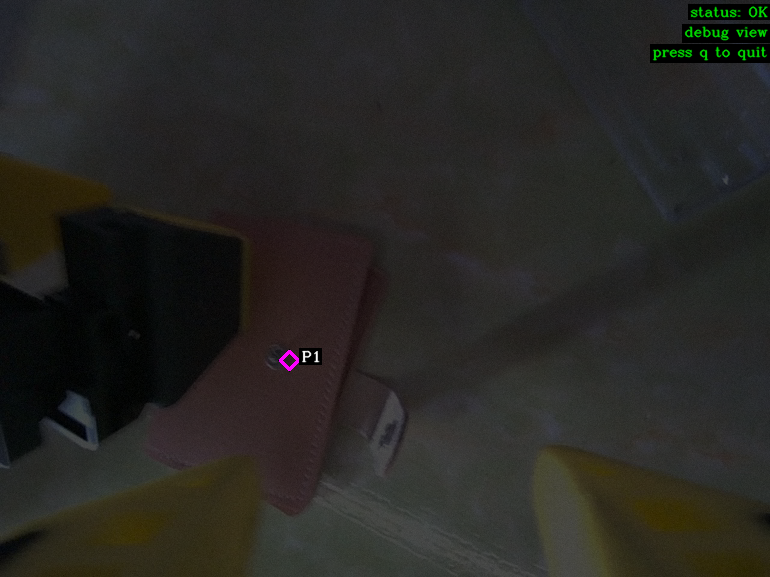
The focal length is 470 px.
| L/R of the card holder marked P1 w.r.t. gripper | left |
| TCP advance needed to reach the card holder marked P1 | 9.3 cm |
